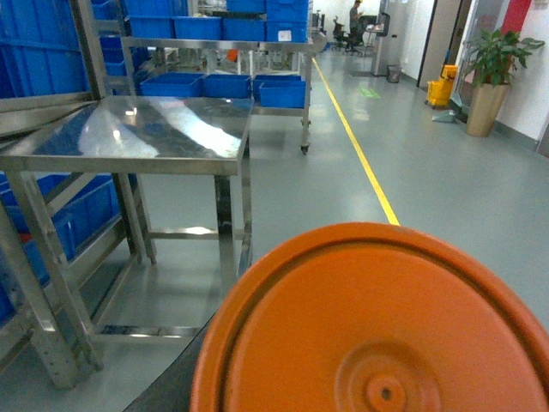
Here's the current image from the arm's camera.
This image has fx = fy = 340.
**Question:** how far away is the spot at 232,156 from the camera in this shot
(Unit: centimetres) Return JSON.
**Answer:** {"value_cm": 79.1}

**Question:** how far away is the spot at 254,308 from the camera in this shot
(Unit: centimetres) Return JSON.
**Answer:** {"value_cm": 8.6}

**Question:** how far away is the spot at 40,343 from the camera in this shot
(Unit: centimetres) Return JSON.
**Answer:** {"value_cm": 97.3}

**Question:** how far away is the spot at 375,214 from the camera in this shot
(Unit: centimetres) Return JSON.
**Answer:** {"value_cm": 219.7}

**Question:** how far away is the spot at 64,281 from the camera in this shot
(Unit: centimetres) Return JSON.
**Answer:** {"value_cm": 95.8}

